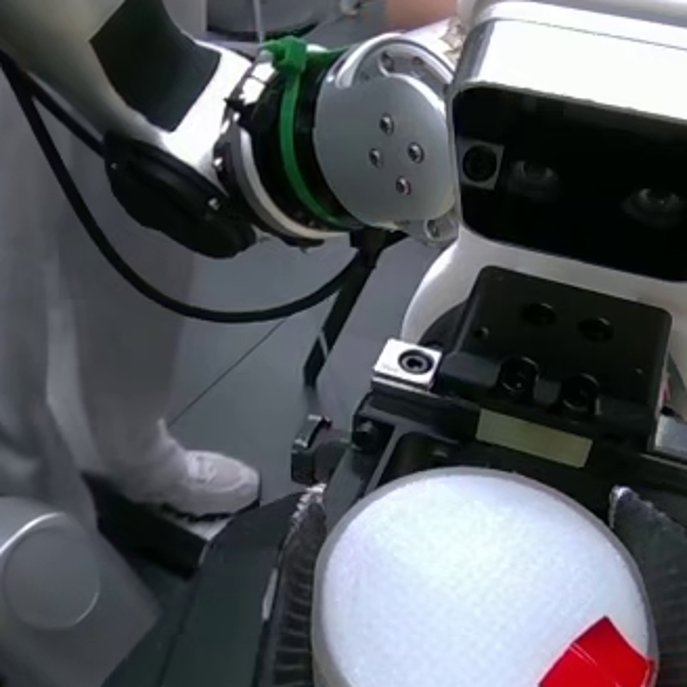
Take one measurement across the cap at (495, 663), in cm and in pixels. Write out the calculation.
Real size ≈ 3.3 cm
Edges: (315, 663), (652, 663)
Size in the image = 652 - 315 = 337 px
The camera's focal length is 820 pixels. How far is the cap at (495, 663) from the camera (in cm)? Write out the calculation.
Depth = focal length × real size / size in the image = 820 × 3.3 / 337 = 8.0 cm
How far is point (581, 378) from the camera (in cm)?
12.6
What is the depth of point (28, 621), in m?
0.424
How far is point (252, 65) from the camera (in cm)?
28.8
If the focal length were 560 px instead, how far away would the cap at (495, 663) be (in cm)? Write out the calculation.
Depth = focal length × real size / size in the image = 560 × 3.3 / 337 = 5.5 cm
